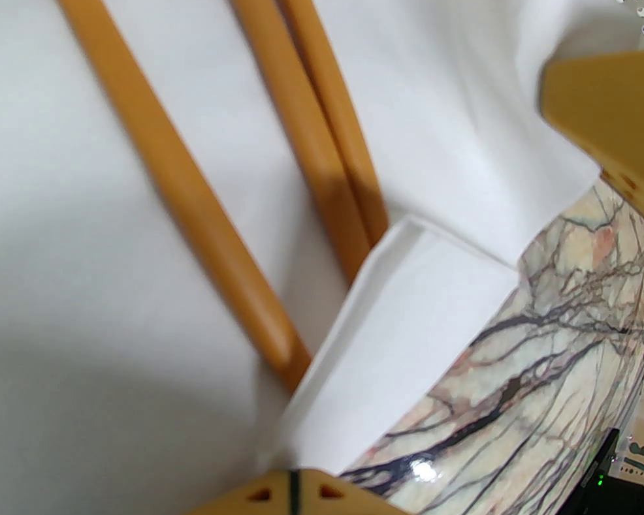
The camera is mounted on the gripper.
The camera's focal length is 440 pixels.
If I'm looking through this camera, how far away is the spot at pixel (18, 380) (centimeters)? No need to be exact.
6 cm.
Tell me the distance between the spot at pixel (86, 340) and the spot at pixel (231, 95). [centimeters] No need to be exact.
5 cm.
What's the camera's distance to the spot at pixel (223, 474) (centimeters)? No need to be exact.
8 cm.
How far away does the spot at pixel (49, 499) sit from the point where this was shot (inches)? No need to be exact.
2 in.
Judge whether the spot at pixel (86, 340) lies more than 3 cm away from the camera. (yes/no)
Yes.
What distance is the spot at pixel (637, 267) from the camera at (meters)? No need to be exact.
0.35 m.
